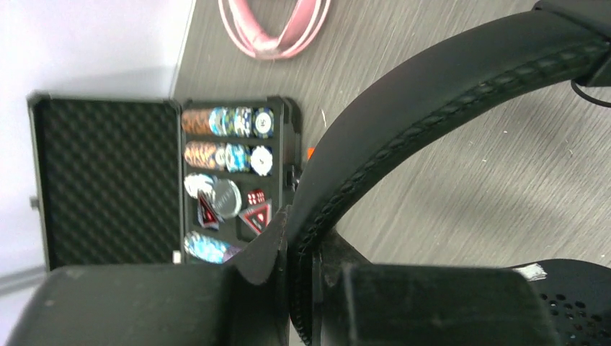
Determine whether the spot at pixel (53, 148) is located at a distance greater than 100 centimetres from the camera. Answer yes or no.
No.
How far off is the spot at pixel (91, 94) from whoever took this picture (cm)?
52.2 centimetres.
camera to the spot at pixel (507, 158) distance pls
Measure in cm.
31.8 centimetres.
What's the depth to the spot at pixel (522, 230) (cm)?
31.7 centimetres.
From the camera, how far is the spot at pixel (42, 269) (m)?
0.599 metres.
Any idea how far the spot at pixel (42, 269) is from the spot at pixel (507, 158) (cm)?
79.7 centimetres.
